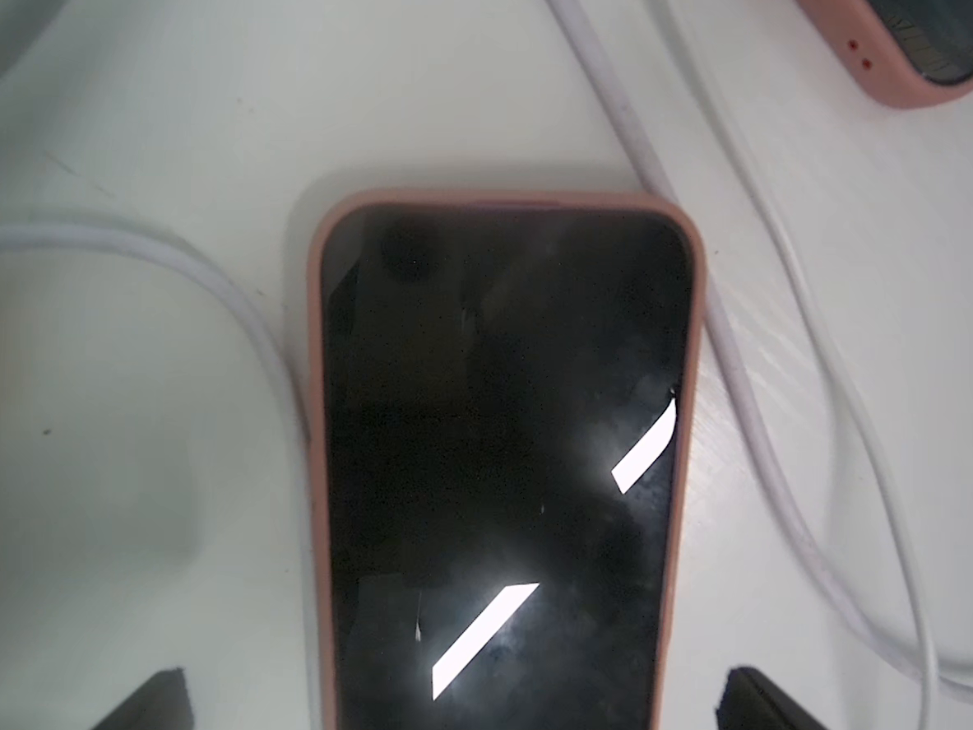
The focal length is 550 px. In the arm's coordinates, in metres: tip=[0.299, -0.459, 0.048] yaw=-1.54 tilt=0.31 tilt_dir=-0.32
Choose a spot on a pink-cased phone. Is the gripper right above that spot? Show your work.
Pink-cased phone: at (845, 11)
Where the gripper would land: (443, 623)
Offset right in the picture ≈ 0.072 m
Offset up in the picture ≈ 0.109 m
Picture right, in the arm's axes = (cos(yaw), sin(yaw)) = (cos(-1.54), sin(-1.54)) = (0.031, -1.000)
Picture up, in the arm's axes = (-sin(yaw), cos(yaw)) = (1.000, 0.031)
Move = offset right × picture right + offset up × picture up = 0.072 × (0.031, -1.000) + 0.109 × (1.000, 0.031) = (0.111, -0.069) m
Goal = tip + move = (0.299, -0.459) + (0.111, -0.069) = (0.410, -0.528) m
Length of the move = √(0.111² + (-0.069)²) = 0.131 m
Lined up (within 0.02 m)? 0.131 ≥ 0.02, so no
